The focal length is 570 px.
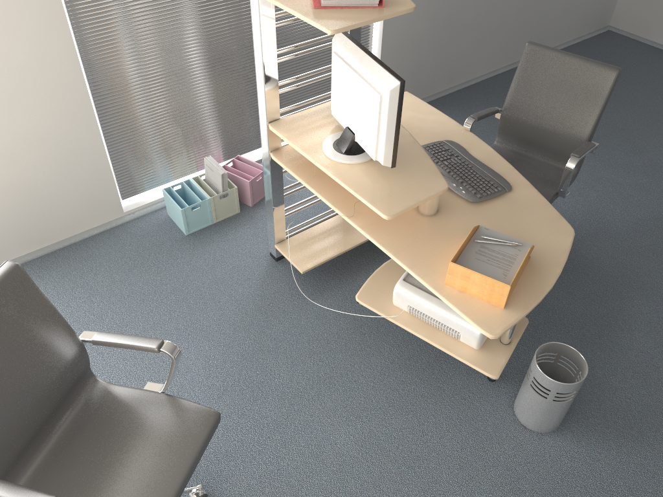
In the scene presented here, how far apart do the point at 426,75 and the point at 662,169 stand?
1.82 m

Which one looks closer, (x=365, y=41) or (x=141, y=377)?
(x=141, y=377)

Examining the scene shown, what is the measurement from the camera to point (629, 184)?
12.6 feet

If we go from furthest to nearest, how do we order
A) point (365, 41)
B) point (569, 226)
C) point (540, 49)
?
point (365, 41) → point (540, 49) → point (569, 226)

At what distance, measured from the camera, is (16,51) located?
2.62m

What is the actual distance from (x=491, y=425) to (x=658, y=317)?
1182mm

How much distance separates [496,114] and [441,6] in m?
1.39

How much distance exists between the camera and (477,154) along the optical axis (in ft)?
9.04

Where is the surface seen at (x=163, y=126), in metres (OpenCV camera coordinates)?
(-0.99, -0.72, 3.38)

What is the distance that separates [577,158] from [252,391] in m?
1.85

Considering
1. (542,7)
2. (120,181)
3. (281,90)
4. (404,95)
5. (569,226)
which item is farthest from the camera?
(542,7)

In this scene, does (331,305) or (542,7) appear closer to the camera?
(331,305)

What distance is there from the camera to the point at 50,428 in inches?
74.4

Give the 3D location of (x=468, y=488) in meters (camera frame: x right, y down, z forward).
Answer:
(0.55, 0.96, 2.30)

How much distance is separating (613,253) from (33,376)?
303 cm

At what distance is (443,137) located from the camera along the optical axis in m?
2.87

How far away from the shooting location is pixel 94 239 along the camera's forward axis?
3351 millimetres

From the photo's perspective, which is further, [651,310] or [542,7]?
[542,7]

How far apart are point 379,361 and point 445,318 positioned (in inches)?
18.5

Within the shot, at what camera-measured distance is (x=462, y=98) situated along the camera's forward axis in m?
4.68

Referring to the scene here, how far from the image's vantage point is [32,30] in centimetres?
261

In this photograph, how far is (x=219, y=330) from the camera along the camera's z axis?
2872 mm

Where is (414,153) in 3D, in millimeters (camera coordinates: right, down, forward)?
(358, -411, 2474)
